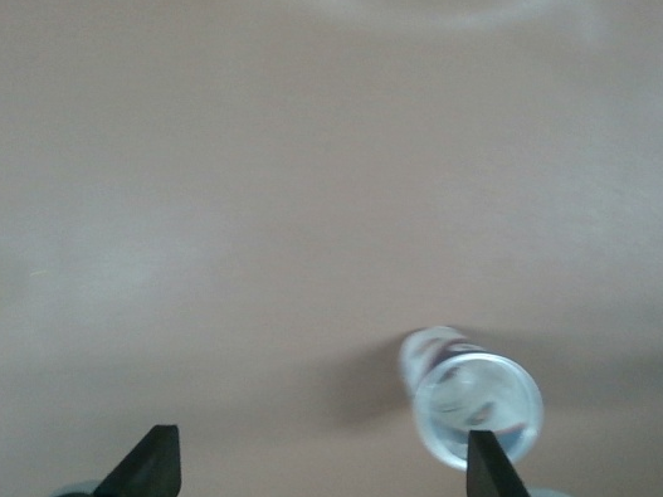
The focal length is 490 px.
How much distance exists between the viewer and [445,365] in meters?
0.347

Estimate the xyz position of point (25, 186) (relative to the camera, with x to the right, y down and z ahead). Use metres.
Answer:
(-0.339, -0.068, 0.558)

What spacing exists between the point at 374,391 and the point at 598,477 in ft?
0.831

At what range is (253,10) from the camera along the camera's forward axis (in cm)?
54.9

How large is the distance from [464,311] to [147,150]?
387mm

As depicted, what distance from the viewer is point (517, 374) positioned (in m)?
0.338

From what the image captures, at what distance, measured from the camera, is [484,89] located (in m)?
0.524

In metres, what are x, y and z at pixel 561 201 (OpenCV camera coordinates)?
(0.245, -0.050, 0.509)

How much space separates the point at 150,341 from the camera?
1.757 ft

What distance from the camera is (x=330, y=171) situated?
1.743 ft

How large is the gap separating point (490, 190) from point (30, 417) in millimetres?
559

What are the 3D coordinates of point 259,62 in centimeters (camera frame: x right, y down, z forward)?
(-7.8, -20.3, 54.5)

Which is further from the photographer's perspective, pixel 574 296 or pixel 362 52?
pixel 362 52

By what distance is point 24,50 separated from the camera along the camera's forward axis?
56.8 cm

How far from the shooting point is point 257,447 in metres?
0.519

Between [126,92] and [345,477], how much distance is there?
0.483 metres

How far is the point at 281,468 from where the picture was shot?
515mm

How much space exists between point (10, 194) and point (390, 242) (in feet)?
1.393

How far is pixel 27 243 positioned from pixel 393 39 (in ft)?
1.513

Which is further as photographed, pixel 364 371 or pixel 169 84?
pixel 169 84
